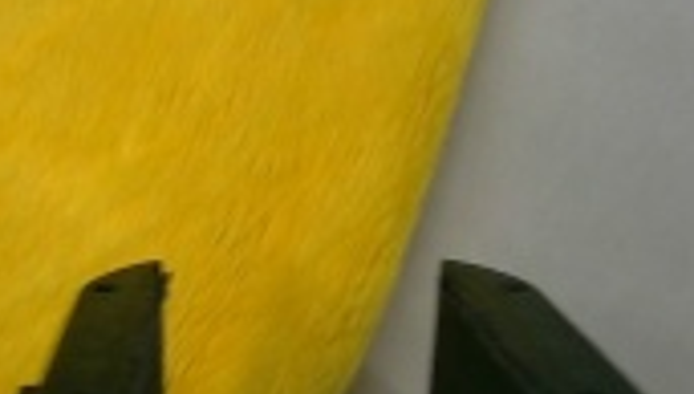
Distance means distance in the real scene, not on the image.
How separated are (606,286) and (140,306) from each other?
0.082 metres

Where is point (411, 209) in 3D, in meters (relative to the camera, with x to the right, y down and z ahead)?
(0.009, 0.002, 0.128)

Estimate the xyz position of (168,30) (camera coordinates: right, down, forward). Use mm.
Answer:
(-32, -30, 159)

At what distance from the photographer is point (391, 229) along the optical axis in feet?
0.403

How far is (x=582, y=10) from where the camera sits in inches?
6.69

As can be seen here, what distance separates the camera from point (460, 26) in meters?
0.153

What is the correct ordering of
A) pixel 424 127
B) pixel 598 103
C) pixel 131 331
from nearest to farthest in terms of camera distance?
pixel 131 331, pixel 424 127, pixel 598 103

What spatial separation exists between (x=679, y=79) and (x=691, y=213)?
0.086 feet

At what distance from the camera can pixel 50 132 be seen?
0.146 metres

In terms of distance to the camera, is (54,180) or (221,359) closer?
(221,359)

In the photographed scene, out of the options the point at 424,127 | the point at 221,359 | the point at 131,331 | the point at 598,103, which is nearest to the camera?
the point at 131,331

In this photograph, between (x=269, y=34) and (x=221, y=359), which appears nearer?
(x=221, y=359)

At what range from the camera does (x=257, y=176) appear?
13.3 centimetres

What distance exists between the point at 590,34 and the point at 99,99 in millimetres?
88

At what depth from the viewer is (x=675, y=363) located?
0.134 meters

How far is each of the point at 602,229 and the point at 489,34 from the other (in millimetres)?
44

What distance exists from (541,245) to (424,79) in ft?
0.106

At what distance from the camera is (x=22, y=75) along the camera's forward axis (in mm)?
157

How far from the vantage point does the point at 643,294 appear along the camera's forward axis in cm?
14.0

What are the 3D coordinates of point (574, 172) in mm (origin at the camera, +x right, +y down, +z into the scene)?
(37, -4, 152)

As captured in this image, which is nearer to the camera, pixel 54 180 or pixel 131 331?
pixel 131 331

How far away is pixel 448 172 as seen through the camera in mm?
153

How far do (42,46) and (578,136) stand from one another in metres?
0.096
